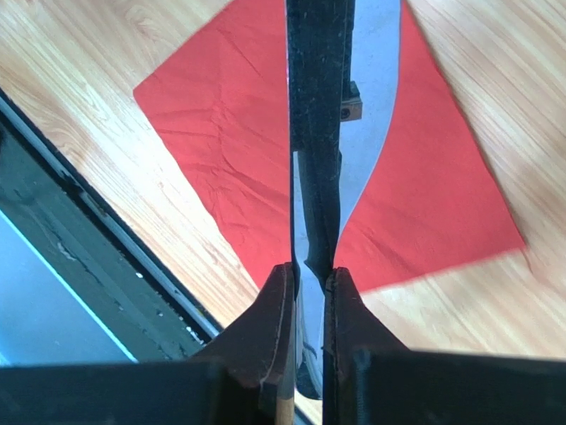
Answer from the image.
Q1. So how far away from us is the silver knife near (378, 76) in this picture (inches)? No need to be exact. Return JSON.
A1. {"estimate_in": 4}

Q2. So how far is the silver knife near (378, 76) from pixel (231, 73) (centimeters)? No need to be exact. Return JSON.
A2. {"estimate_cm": 21}

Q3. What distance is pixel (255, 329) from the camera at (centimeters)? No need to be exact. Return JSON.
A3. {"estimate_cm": 9}

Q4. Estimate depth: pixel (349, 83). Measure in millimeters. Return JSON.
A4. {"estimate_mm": 94}

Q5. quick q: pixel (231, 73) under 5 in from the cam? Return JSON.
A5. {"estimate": false}

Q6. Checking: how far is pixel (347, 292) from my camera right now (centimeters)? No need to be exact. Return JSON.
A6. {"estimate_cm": 12}

